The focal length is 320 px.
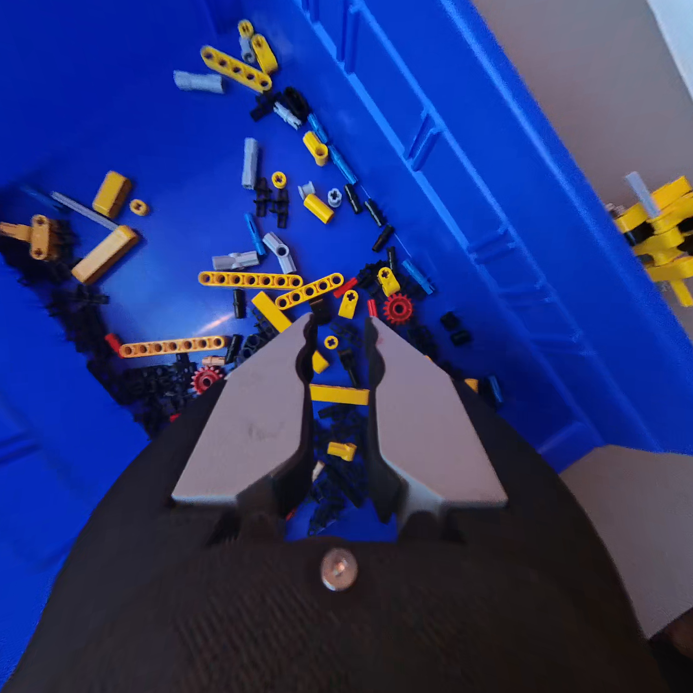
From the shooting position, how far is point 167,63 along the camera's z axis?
171mm

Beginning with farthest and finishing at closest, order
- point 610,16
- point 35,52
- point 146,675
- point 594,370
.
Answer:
point 610,16 > point 35,52 > point 594,370 > point 146,675

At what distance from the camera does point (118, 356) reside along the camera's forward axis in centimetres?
17.6

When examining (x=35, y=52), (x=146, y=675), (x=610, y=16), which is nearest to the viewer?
(x=146, y=675)

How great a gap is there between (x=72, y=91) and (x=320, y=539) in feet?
0.88

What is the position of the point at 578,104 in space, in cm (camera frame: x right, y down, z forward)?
(13.3, -13.9, 18.4)

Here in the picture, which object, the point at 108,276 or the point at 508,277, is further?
the point at 108,276

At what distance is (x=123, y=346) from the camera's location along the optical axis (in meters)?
0.17

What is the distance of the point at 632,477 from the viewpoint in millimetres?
198

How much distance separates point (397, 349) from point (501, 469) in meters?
0.05

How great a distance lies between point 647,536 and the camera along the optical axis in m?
0.20

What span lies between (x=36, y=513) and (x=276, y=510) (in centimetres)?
11.2

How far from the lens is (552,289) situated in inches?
4.27

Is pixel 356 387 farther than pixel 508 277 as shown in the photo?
Yes

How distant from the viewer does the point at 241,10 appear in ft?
0.55

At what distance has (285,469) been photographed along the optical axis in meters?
0.07

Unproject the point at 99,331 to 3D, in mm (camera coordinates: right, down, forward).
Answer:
(-136, -8, 172)

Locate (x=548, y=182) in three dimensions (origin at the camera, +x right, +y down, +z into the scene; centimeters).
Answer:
(5.5, -4.5, 8.7)

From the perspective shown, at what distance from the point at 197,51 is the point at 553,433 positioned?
26.6cm

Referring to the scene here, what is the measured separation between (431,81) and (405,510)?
12.2cm

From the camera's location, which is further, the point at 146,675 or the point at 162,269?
the point at 162,269

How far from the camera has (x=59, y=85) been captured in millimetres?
150

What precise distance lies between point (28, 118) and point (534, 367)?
0.27m
